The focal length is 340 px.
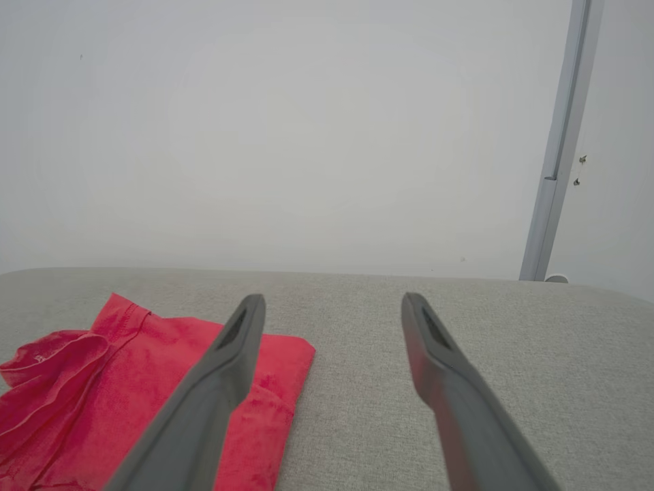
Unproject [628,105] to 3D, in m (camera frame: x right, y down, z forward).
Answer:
(0.463, -0.215, 0.503)

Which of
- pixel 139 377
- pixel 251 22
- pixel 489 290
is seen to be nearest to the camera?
pixel 139 377

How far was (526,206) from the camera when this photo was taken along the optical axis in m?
0.558

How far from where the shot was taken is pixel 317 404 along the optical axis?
0.873 feet

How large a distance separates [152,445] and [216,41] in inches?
24.01

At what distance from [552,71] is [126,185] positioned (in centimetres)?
77.0

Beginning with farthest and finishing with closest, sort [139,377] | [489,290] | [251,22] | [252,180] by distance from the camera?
[252,180] > [251,22] > [489,290] > [139,377]

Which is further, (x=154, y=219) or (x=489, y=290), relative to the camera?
(x=154, y=219)

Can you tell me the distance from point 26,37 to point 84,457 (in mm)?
742

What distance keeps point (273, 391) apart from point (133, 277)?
36.1 centimetres

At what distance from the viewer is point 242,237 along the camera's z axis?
679 millimetres

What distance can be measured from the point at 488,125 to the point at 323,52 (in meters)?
0.277

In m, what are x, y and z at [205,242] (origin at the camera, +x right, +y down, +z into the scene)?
(-0.254, -0.006, 0.701)

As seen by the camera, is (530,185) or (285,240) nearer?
(530,185)

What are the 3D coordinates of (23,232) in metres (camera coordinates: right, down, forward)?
(-0.733, -0.030, 0.788)

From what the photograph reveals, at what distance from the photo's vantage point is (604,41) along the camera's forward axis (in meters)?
0.475

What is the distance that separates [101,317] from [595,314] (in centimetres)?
49.0

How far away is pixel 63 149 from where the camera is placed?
66.9 cm

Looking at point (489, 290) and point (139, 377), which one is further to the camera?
point (489, 290)

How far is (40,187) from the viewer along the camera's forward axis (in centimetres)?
72.2

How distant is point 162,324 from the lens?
0.973 ft

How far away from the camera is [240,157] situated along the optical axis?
1.998 ft

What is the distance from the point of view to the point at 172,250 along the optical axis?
2.374 feet
